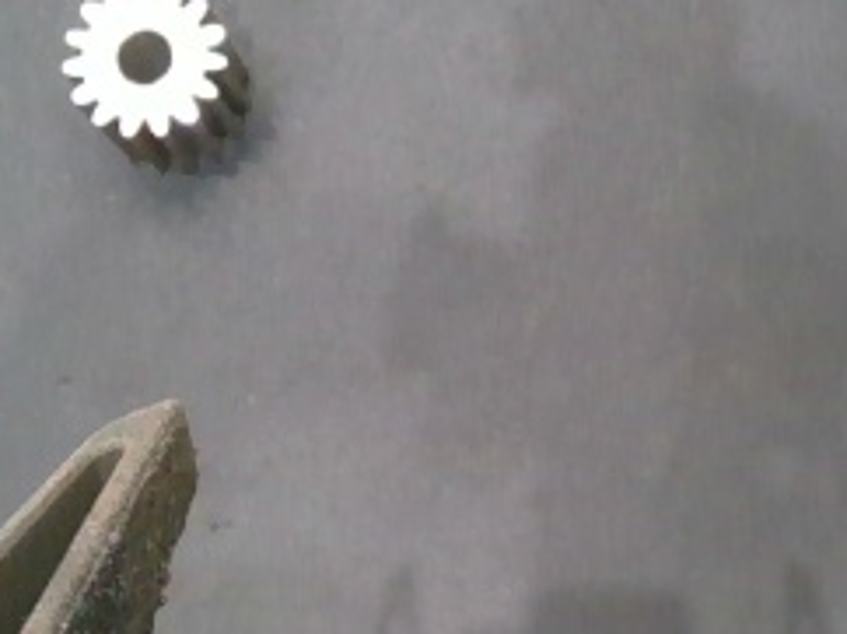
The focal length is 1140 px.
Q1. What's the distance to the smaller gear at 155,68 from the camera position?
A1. Roughly 301 millimeters.

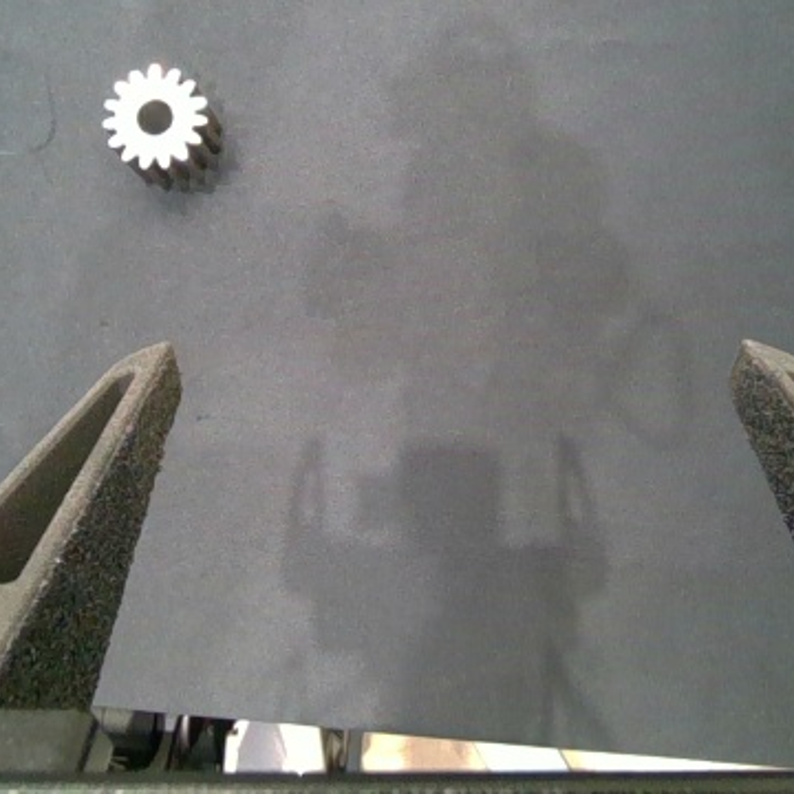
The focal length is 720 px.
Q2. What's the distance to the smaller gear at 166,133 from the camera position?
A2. Roughly 283 millimeters.

